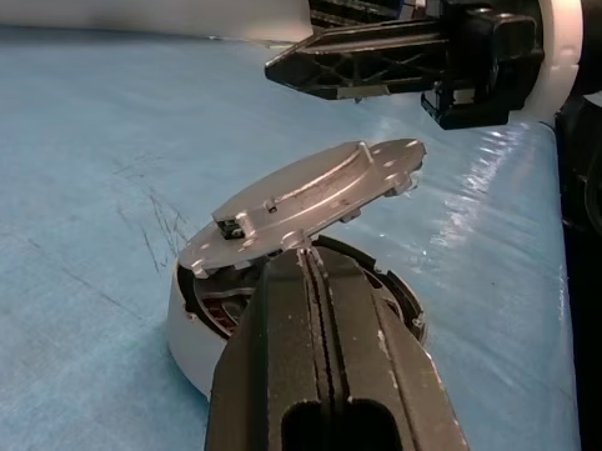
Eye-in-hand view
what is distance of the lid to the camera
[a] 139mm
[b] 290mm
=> a
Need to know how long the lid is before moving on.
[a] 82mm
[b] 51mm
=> a
